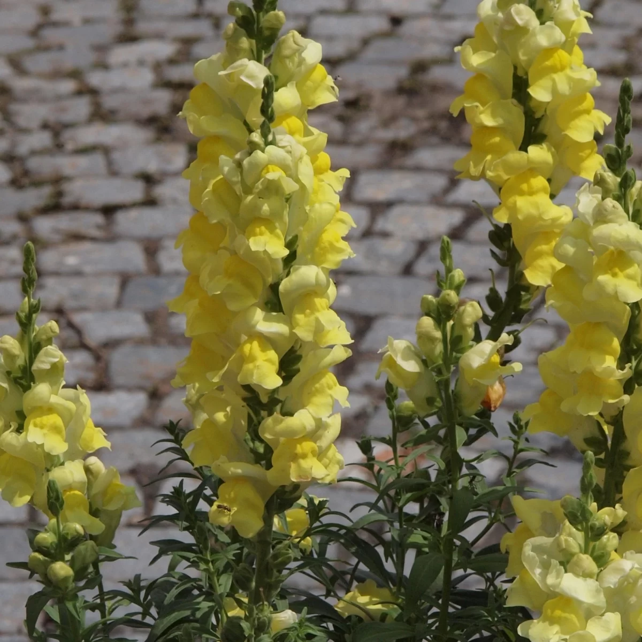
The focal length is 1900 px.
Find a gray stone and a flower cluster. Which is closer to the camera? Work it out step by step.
Gray stone: at (93, 257), depth ≈ 199.6 cm
Flower cluster: at (262, 276), depth ≈ 84.8 cm
Comparison: 84.8 < 199.6
Answer: flower cluster
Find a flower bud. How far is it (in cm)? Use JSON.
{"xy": [429, 339], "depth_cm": 90.3}
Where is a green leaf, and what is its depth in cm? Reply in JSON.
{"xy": [422, 578], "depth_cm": 90.4}
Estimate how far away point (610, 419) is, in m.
0.875
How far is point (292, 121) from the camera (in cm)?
87.1
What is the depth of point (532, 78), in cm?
95.9
